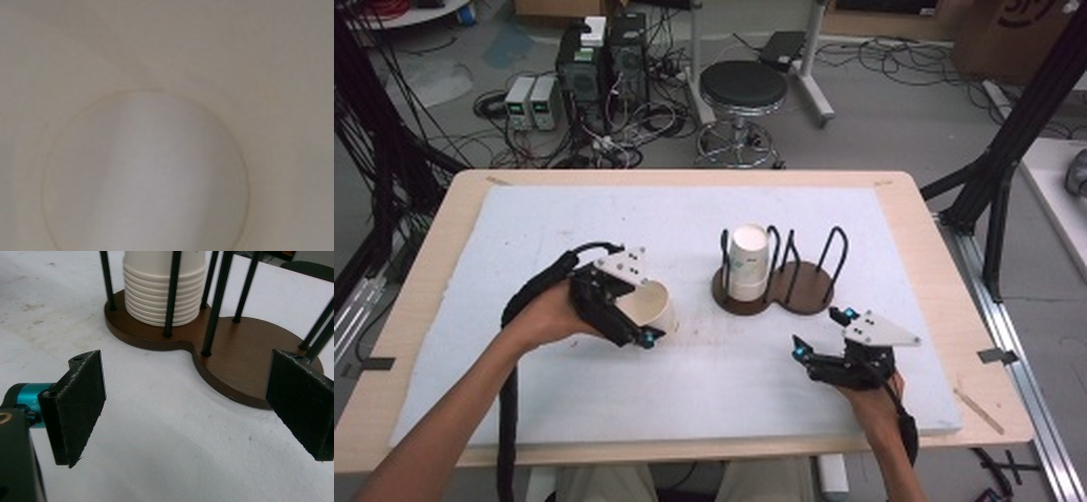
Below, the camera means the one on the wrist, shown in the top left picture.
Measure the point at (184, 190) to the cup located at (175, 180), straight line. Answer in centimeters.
0.3 cm
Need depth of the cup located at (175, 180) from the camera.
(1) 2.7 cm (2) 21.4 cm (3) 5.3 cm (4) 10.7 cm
(4)
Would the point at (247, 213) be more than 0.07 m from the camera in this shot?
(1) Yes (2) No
(1)
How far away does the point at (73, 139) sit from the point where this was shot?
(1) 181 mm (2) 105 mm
(2)
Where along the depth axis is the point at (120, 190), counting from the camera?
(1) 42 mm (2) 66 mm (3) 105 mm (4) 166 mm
(3)
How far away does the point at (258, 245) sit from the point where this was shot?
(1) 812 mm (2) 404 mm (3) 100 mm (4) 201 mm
(3)
